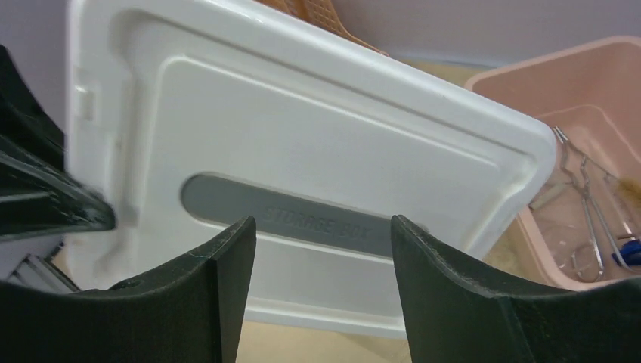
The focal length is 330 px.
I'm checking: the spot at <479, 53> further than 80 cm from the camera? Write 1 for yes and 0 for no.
0

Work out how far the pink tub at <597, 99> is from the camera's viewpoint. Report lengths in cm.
The distance from the camera to the pink tub at <597, 99> is 45.3 cm.

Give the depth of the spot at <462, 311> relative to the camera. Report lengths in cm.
The spot at <462, 311> is at a depth of 7.0 cm.

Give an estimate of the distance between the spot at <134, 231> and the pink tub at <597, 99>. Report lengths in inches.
Going straight from the spot at <134, 231> to the pink tub at <597, 99> covers 22.7 in.

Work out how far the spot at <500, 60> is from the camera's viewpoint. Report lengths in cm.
The depth of the spot at <500, 60> is 61.5 cm.

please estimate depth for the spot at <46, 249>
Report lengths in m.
Looking through the camera, the spot at <46, 249> is about 0.730 m away.

